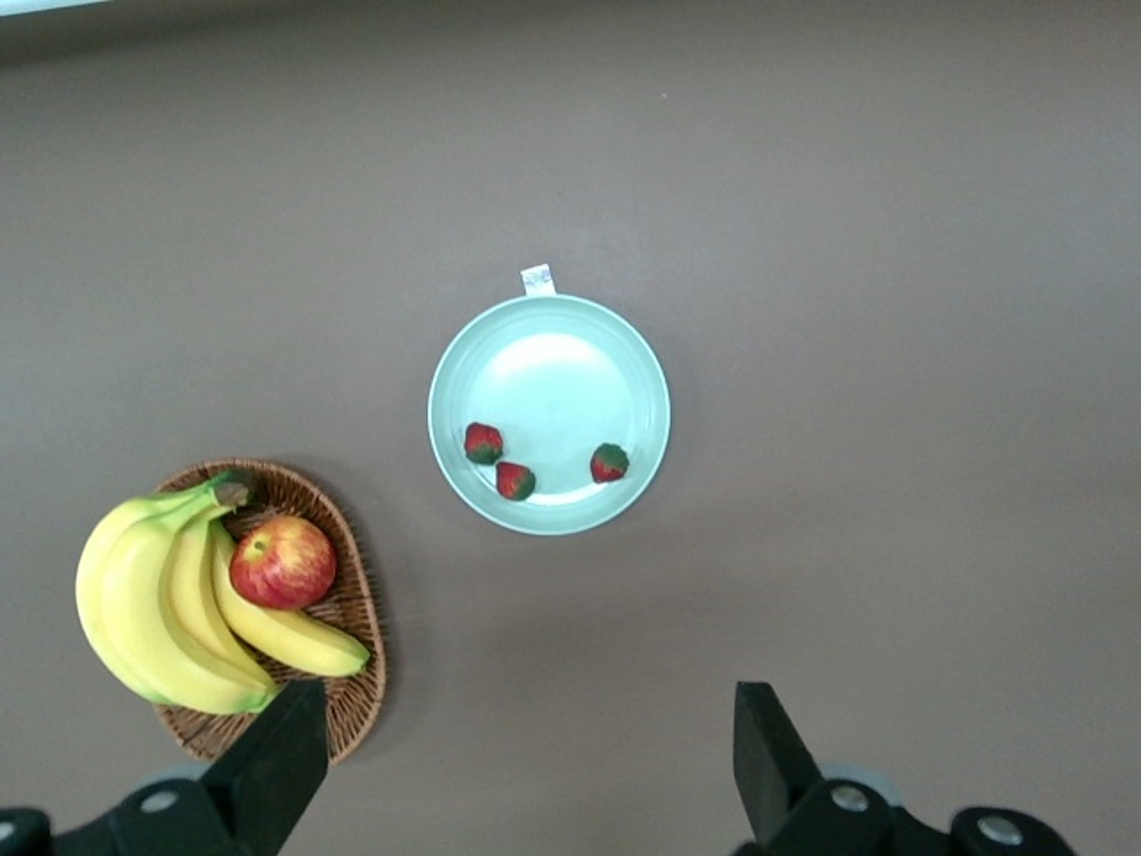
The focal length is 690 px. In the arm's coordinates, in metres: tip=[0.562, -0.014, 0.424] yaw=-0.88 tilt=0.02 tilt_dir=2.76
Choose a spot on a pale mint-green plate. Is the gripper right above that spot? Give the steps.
Pale mint-green plate: pixel (553, 357)
Going straight down, the gripper lands at: (574, 460)
Offset right in the picture ~ -0.015 m
Offset up in the picture ~ 0.087 m
Picture right, in the arm's axes = (cos(yaw), sin(yaw)) = (cos(-0.88), sin(-0.88)) = (0.637, -0.771)
Picture up, in the arm's axes = (-sin(yaw), cos(yaw)) = (0.771, 0.637)
Move = offset right * picture right + offset up * picture up = -0.015 * (0.637, -0.771) + 0.087 * (0.771, 0.637) = (0.058, 0.067) m
Target = tip + move = (0.562, -0.014) + (0.058, 0.067) = (0.620, 0.053) m
Distance to move = sqrt(0.058**2 + 0.067**2) = 0.089 m
Lined up (within 0.02 m)? 0.089 >= 0.02, so no
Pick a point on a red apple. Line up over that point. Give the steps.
Red apple: pixel (282, 560)
Going straight down, the gripper lands at: (574, 460)
Offset right in the picture ~ -0.222 m
Offset up in the picture ~ -0.063 m
Picture right, in the arm's axes = (cos(yaw), sin(yaw)) = (cos(-0.88), sin(-0.88)) = (0.637, -0.771)
Picture up, in the arm's axes = (-sin(yaw), cos(yaw)) = (0.771, 0.637)
Move = offset right * picture right + offset up * picture up = -0.222 * (0.637, -0.771) + (-0.063) * (0.771, 0.637) = (-0.190, 0.131) m
Target = tip + move = (0.562, -0.014) + (-0.190, 0.131) = (0.372, 0.117) m
Distance to move = sqrt((-0.190)**2 + 0.131**2) = 0.231 m
Lined up before the move (within 0.02 m)? 0.231 >= 0.02, so no
